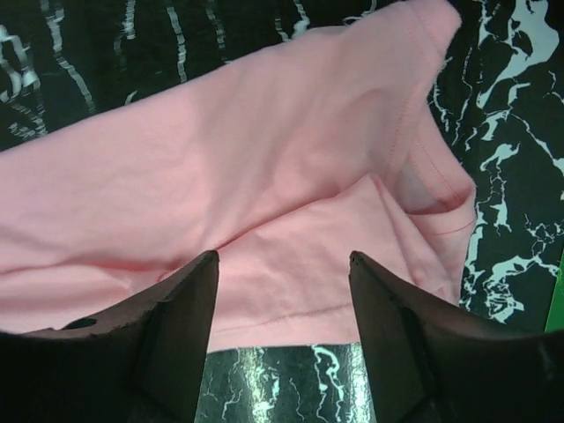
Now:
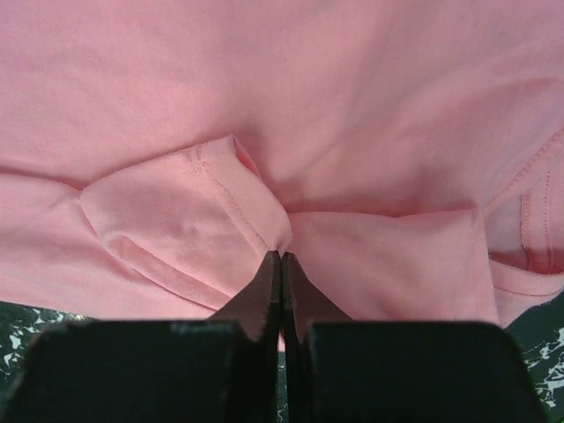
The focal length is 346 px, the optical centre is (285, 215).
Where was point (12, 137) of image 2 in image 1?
[63, 240]
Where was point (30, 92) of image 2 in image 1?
[66, 211]
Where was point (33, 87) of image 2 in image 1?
[66, 208]
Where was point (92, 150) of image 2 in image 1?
[103, 233]
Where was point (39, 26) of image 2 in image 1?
[63, 176]
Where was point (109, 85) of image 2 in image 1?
[101, 193]
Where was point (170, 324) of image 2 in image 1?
on the gripper
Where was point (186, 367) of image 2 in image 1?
on the gripper
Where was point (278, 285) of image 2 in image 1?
on the gripper
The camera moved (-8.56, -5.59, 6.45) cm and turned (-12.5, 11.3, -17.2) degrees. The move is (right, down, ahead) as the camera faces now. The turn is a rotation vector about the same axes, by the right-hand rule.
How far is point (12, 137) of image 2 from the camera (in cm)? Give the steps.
Same point in image 1: (63, 240)
Lens distortion: small
Without the rotation = (63, 240) rotated by (12.5, -11.3, 17.2) degrees = (-42, 70)
Disparity in y = 70 − 137 = -67 px
Pixels from centre = 70 − 215 = -145 px
Depth = (focal length × move down − pixels from centre × move ahead) / disparity = (346 × (-5.59) − (-145) × 6.45) / (-67) = (-1934.14 − (-935.25)) / (-67) = -998.89 / (-67) = 14.9 cm
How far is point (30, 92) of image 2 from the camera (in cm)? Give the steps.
Same point in image 1: (66, 211)
Lens distortion: small
Without the rotation = (66, 211) rotated by (12.5, -11.3, 17.2) degrees = (-33, 35)
Disparity in x = -33 − 30 = -63 px
Pixels from centre = -33 − 285 = -318 px
Depth = (focal length × move right − pixels from centre × move ahead) / disparity = (346 × (-8.56) − (-318) × 6.45) / (-63) = (-2961.76 − (-2051.1)) / (-63) = -910.66 / (-63) = 14.5 cm
